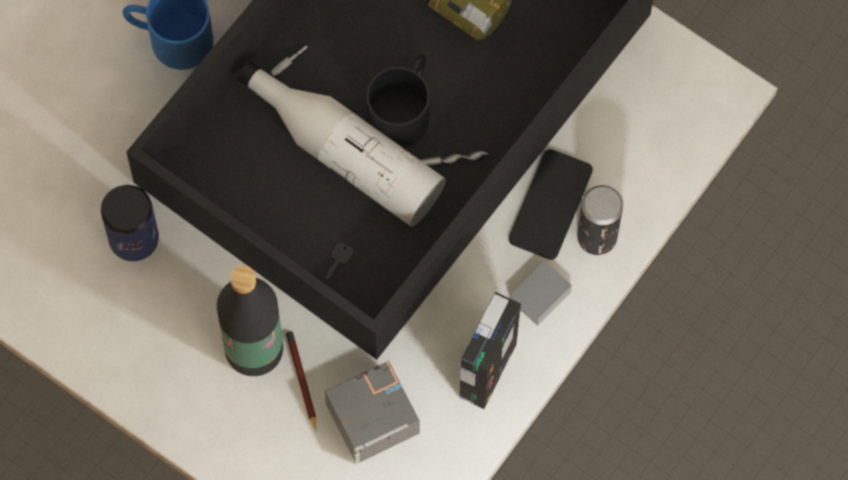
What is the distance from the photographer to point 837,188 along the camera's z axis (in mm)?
5071

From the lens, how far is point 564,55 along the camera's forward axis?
174.82 inches

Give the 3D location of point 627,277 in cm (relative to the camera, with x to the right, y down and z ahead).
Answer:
(26.4, 4.9, 434.7)

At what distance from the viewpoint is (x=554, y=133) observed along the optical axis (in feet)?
14.421

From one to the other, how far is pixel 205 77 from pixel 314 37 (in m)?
0.194

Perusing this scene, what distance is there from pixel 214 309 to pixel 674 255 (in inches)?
37.75

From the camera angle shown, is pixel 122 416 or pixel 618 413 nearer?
pixel 122 416

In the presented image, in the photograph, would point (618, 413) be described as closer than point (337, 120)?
No

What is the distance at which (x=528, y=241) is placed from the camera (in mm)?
4354

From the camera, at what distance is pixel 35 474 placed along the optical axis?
4928 millimetres

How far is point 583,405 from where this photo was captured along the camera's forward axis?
4964 millimetres

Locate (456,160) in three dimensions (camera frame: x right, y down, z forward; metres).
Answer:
(0.042, -0.104, 4.386)

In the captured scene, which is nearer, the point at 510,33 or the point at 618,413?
the point at 510,33

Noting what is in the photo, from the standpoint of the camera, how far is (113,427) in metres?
4.950

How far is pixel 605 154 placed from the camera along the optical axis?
14.437 feet

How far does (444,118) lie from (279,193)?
0.239m

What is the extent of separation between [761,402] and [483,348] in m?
0.946
